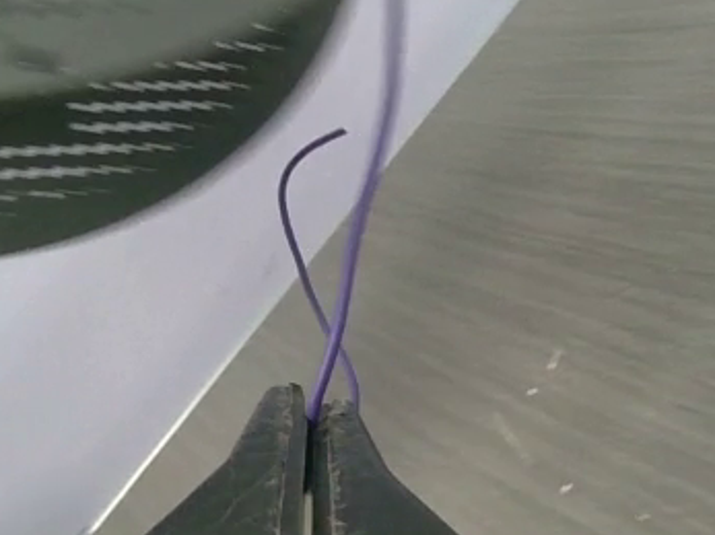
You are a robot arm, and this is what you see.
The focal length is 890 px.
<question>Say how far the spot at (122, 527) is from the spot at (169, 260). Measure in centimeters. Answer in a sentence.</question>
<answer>The straight-line distance between the spot at (122, 527) and the spot at (169, 260) is 19.8 centimeters.</answer>
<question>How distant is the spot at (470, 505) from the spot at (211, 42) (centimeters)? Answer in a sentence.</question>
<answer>Going straight from the spot at (211, 42) to the spot at (470, 505) covers 29.4 centimeters.</answer>
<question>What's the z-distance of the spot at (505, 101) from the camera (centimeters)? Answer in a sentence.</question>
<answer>The z-distance from the camera to the spot at (505, 101) is 57.1 centimeters.</answer>
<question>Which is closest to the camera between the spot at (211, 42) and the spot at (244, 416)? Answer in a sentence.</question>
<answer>Looking at the spot at (211, 42) and the spot at (244, 416), the camera sits closer to the spot at (211, 42).</answer>
